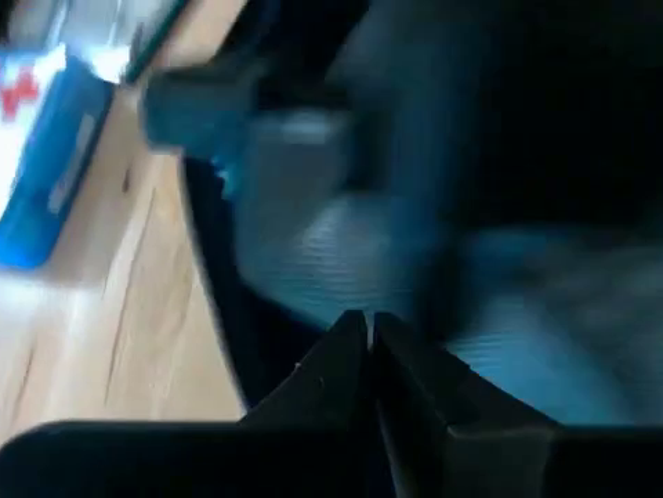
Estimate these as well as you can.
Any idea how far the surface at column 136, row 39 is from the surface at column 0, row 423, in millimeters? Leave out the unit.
290
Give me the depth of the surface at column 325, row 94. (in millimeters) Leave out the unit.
129
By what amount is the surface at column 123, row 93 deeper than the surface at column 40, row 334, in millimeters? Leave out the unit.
55
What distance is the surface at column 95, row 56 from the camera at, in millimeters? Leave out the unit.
363
